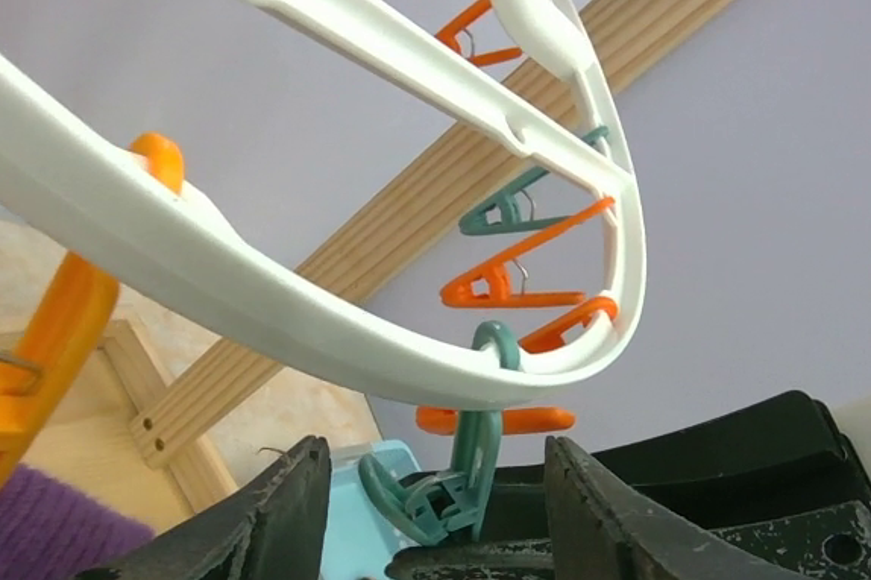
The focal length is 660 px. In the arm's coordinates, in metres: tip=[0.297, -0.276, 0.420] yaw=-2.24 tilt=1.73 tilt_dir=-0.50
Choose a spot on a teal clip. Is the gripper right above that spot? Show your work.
Teal clip: at (436, 506)
Going straight down, the gripper lands at: (435, 446)
Gap right in the picture ≈ 0.020 m
Gap up in the picture ≈ 0.007 m (measured parallel to the ground, though from here the point appears below the landing spot)
Picture right, in the arm's axes = (cos(yaw), sin(yaw)) = (cos(-2.24), sin(-2.24)) = (-0.620, -0.784)
Picture up, in the arm's axes = (-sin(yaw), cos(yaw)) = (0.784, -0.620)
Move = gap right × picture right + gap up × picture up = 0.020 × (-0.620, -0.784) + 0.007 × (0.784, -0.620) = (-0.007, -0.020) m
New position = tip + move = (0.297, -0.276) + (-0.007, -0.020) = (0.290, -0.296) m
Distance to move = √((-0.007)² + (-0.020)²) = 0.021 m
Lined up (within 0.02 m)? 0.021 ≥ 0.02, so no
